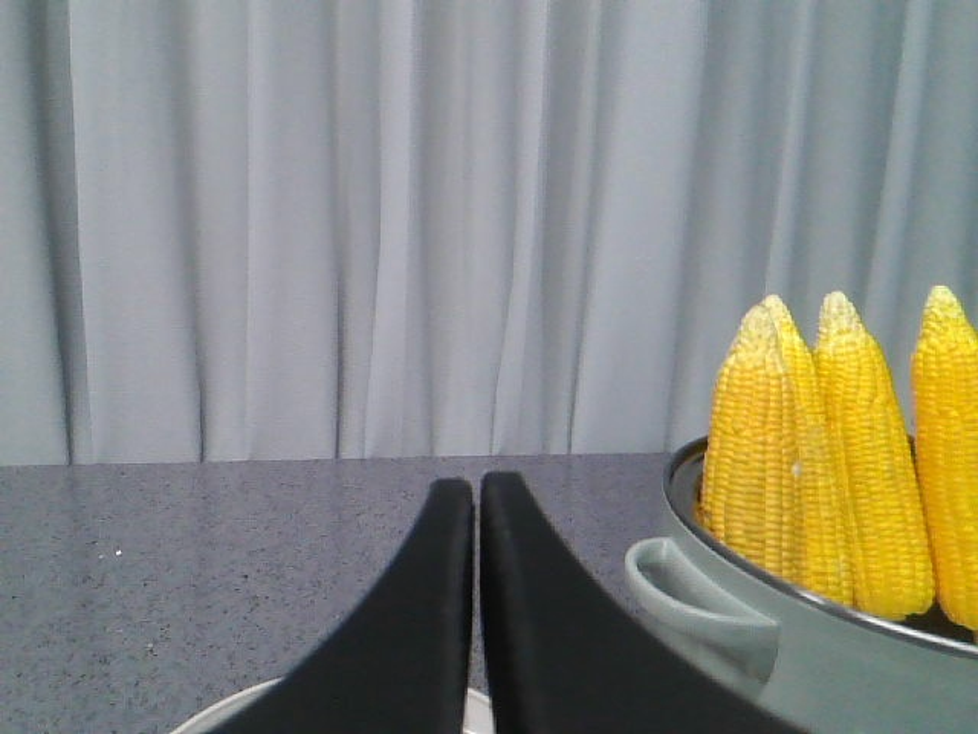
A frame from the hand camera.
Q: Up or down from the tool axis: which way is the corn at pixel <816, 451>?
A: Down.
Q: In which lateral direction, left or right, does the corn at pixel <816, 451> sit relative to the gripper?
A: Right.
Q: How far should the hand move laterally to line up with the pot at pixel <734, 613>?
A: 11.0 centimeters right.
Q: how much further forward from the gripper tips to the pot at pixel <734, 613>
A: Around 14.4 centimeters.
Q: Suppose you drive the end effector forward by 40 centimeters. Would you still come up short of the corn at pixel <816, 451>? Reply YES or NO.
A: NO.
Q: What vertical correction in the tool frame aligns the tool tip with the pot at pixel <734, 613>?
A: 14.8 centimeters down.
